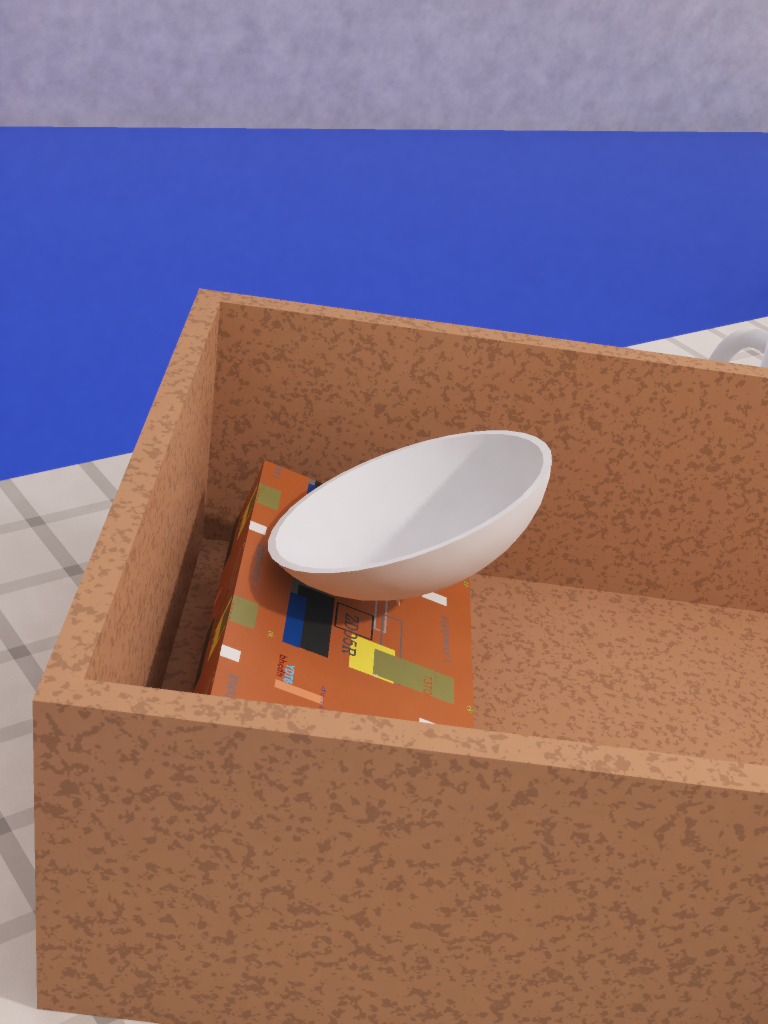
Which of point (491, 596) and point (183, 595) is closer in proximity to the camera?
point (183, 595)

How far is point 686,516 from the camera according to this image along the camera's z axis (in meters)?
0.578

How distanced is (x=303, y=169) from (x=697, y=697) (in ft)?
9.926

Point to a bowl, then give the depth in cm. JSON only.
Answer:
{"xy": [415, 516], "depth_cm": 51.6}

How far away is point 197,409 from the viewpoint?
501 millimetres

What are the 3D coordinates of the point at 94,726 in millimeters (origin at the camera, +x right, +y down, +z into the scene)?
(-72, 53, 323)

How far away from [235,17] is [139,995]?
3.404 meters

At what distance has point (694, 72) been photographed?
13.475ft

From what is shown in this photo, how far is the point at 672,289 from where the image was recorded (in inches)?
118.95

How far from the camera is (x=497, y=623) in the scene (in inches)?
22.39

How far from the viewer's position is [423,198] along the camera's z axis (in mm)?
3324

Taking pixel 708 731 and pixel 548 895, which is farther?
pixel 708 731

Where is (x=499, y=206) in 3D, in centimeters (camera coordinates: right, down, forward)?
(29.7, -78.6, 335.1)

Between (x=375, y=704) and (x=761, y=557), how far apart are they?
230 mm

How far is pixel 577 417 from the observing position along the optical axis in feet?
1.815

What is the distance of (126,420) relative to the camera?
2179 millimetres

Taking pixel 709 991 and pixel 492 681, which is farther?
pixel 492 681

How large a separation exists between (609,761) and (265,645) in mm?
151
